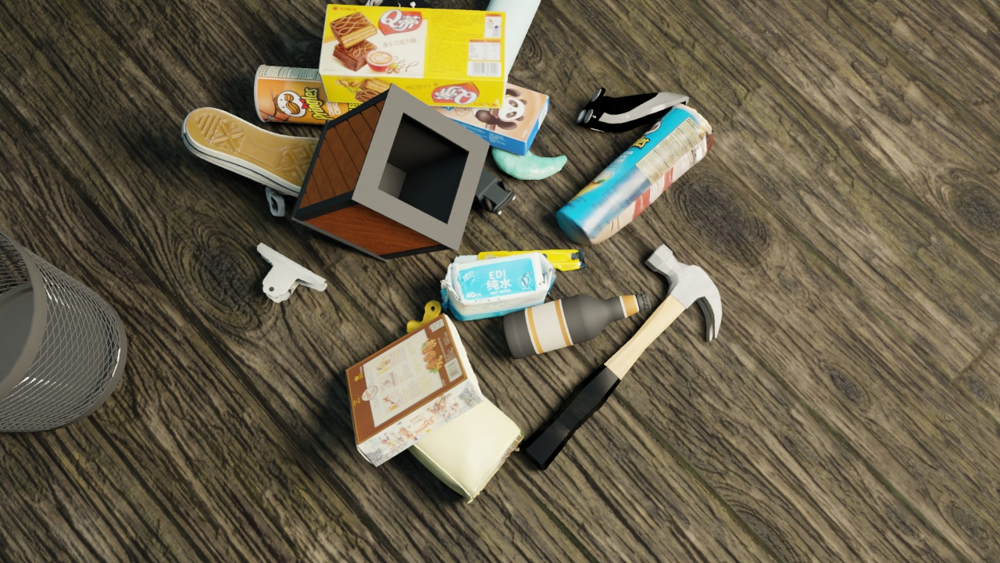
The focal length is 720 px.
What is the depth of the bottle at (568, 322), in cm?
89.1
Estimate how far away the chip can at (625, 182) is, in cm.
95.4
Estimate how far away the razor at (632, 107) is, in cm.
99.5
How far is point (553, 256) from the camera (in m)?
0.94
